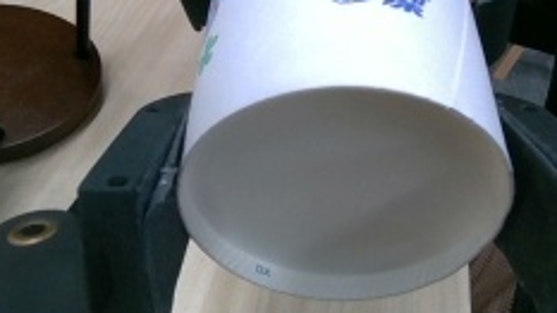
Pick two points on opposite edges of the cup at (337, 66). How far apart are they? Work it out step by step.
Actual size ≈ 4.5 cm
Endpoints: (199, 66), (486, 66)
Size in the image = 486 − 199 = 287 px
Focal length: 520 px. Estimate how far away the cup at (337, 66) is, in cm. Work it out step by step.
Distance = focal length × actual size / size in the image = 520 × 4.5 / 287 = 8.2 cm
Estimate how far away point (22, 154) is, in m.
0.223
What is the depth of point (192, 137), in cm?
7.5
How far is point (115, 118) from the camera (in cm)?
25.5
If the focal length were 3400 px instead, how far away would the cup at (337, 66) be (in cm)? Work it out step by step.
Distance = focal length × actual size / size in the image = 3400 × 4.5 / 287 = 53.3 cm
